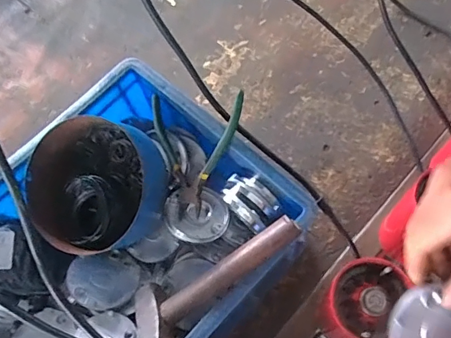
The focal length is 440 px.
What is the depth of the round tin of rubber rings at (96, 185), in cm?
49.1
